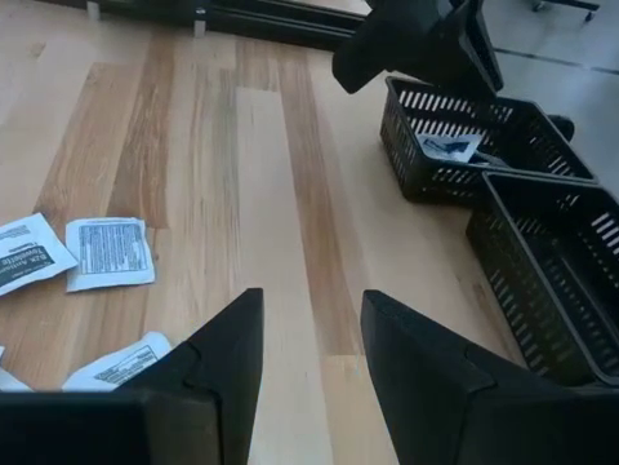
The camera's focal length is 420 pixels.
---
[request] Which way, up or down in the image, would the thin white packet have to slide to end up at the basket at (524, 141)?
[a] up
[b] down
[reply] [a] up
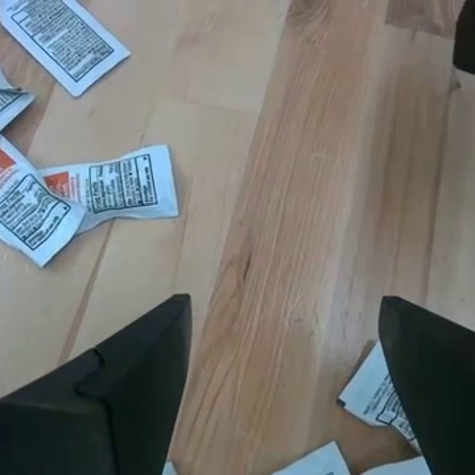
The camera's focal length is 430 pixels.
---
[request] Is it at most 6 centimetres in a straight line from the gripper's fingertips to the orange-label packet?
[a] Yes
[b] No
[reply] [b] No
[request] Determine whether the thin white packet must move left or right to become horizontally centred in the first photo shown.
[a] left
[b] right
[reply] [b] right
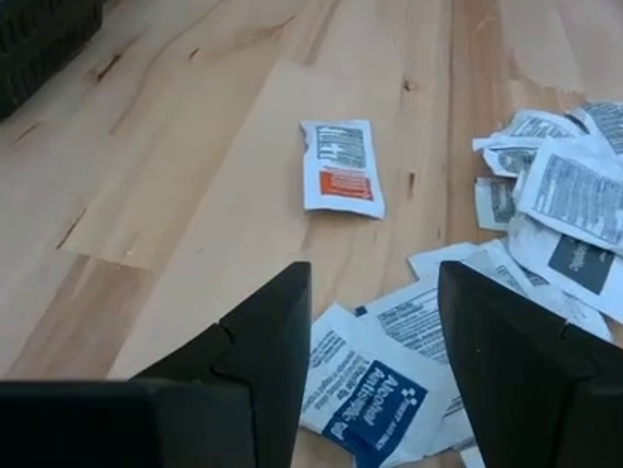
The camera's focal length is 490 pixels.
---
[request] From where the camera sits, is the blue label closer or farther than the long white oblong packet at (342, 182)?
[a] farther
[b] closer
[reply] [b] closer
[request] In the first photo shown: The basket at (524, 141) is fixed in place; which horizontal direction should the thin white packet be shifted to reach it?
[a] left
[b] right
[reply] [b] right
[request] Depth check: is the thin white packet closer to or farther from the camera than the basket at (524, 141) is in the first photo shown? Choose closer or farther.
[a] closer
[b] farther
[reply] [a] closer
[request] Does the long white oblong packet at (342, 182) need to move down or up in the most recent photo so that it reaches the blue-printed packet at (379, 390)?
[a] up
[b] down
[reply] [b] down
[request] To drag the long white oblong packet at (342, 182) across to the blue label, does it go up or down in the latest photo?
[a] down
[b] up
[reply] [a] down
